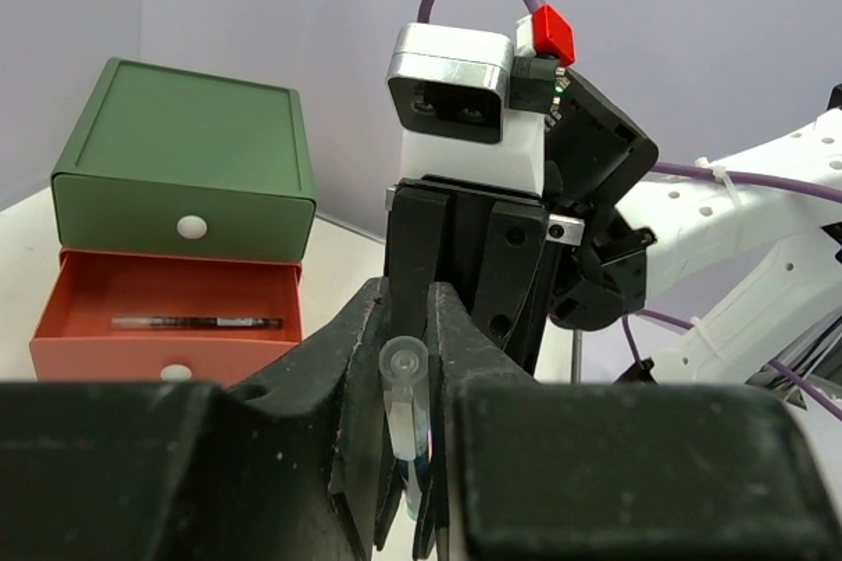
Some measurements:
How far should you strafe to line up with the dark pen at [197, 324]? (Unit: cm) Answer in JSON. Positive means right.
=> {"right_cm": -20.1}
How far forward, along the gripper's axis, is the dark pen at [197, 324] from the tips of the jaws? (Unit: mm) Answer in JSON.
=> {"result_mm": 158}
